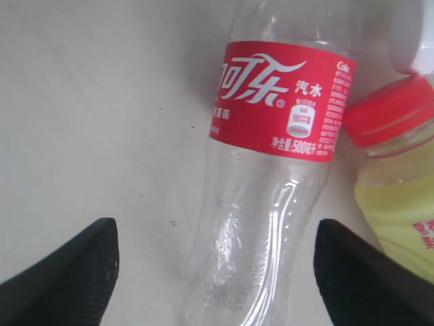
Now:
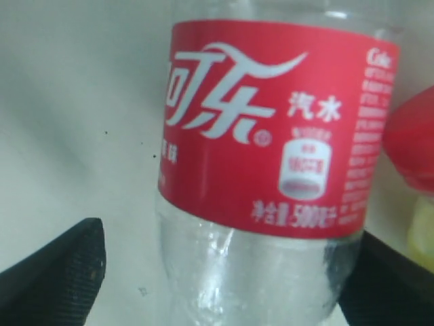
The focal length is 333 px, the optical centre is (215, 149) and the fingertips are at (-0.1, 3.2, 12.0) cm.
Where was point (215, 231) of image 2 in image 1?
[248, 156]
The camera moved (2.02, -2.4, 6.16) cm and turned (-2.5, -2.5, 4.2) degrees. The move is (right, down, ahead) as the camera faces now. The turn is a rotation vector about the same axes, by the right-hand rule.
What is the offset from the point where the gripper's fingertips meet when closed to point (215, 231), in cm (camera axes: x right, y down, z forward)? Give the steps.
In image 1: (248, 156)
Lens distortion: small
Corrected for the turn = (248, 156) rotated by (2.5, 2.5, -4.2) degrees = (263, 138)
Disparity in y = 138 - 231 = -93 px
Pixels from centre = 138 - 149 = -11 px
Depth = (focal length * move down - pixels from centre * move ahead) / disparity = (333 * (-2.4) - (-11) * 6.16) / (-93) = (-799.2 - (-67.76)) / (-93) = -731.44 / (-93) = 7.9 cm
Right of the camera = (x - centre x) * depth / focal length = (215 - 215) * 7.9 / 333 = 0.0 cm
Down from the camera = (y - centre y) * depth / focal length = (231 - 149) * 7.9 / 333 = 1.9 cm
From the fingertips = (right, down, depth) - fingertips = (0.0, 1.9, 7.9) - (-0.1, 3.2, 12.0) = (0.1, -1.3, -4.1) cm
Between the fingers? no
